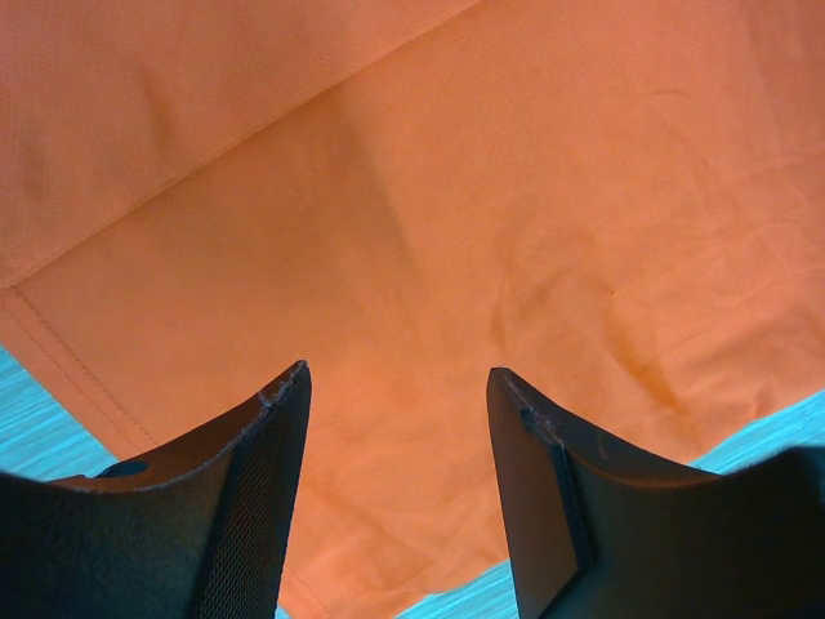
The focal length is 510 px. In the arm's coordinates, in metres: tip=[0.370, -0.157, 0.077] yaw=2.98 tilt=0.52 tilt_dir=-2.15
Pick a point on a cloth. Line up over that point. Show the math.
Cloth: pixel (410, 196)
Going straight down, the gripper lands at: (368, 298)
Error right in the picture ≈ 0.018 m
Error up in the picture ≈ 0.040 m
Picture right, in the arm's axes = (cos(yaw), sin(yaw)) = (cos(2.98), sin(2.98)) = (-0.987, 0.161)
Picture up, in the arm's axes = (-sin(yaw), cos(yaw)) = (-0.161, -0.987)
Move = error right · picture right + error up · picture up = 0.018 · (-0.987, 0.161) + 0.040 · (-0.161, -0.987) = (-0.024, -0.037) m
New position = tip + move = (0.370, -0.157) + (-0.024, -0.037) = (0.346, -0.194) m
Distance to move = √((-0.024)² + (-0.037)²) = 0.044 m
Already lined up (within 0.02 m)? 0.044 ≥ 0.02, so no
